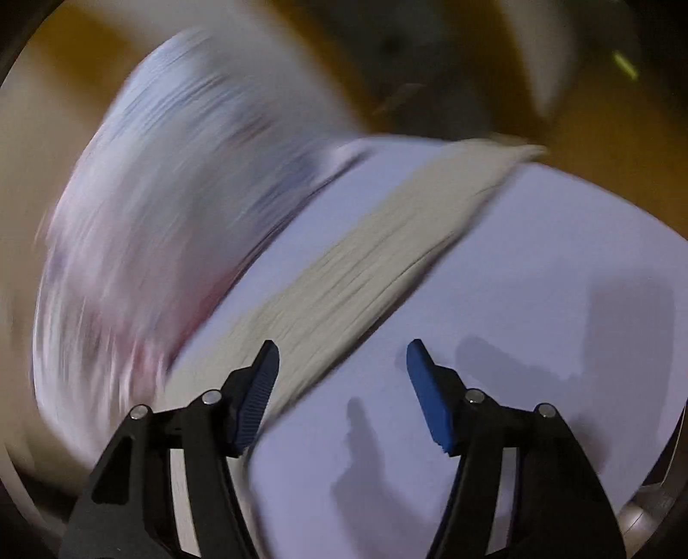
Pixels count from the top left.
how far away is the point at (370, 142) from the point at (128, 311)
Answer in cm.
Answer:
About 42.1 cm
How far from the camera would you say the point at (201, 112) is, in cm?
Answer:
About 21.7 cm
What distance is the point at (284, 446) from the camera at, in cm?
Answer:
About 18.3 cm
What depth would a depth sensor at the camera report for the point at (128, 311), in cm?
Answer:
About 27.8 cm
